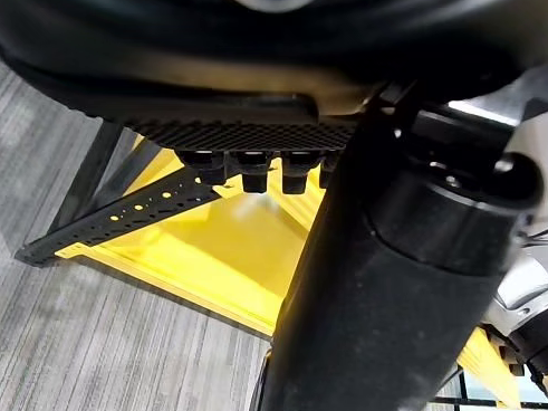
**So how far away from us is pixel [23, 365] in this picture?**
573 mm.

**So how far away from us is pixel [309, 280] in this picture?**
80 mm.

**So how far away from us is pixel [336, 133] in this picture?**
74 mm.

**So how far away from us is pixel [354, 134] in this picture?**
68 mm.

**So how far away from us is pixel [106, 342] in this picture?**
679 mm.

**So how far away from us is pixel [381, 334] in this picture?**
73 mm.

